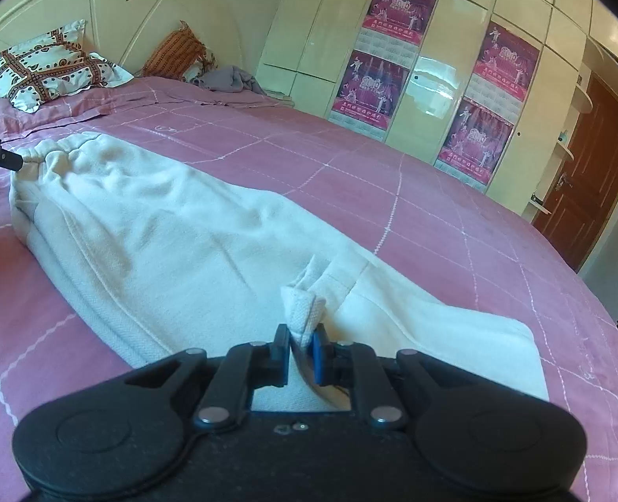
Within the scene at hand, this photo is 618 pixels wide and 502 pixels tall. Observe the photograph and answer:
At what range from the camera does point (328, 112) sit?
181.4cm

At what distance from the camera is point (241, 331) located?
18.0 centimetres

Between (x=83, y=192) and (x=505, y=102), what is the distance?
6.909ft

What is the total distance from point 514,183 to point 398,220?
173.4 centimetres

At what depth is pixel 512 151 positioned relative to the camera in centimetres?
151.4

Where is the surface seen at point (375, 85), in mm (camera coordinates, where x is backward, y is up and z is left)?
(-1642, 1073, -436)

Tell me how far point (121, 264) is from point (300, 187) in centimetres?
32.2

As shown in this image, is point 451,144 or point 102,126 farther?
point 451,144

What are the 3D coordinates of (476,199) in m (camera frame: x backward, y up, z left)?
(-0.903, 0.186, -0.593)

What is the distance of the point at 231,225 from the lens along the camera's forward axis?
28.3cm

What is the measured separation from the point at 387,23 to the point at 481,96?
2.489 feet

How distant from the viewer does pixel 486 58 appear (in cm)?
130.1

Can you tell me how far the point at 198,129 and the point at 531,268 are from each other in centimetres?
80.6

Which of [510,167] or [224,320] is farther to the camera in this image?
[510,167]

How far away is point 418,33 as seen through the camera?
4.545 ft

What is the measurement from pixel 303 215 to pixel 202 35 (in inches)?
54.79

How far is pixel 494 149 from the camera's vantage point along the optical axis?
1559mm

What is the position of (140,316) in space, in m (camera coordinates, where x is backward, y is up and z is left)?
(-0.158, -0.040, 0.105)

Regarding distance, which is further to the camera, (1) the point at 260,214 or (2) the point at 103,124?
(2) the point at 103,124

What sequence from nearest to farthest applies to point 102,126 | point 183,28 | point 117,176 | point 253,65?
point 117,176 < point 102,126 < point 183,28 < point 253,65

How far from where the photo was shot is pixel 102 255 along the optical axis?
7.08 inches

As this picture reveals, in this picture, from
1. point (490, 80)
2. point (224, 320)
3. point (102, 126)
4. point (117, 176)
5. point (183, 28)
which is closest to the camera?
point (224, 320)

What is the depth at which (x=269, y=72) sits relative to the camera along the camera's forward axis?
179.8 cm
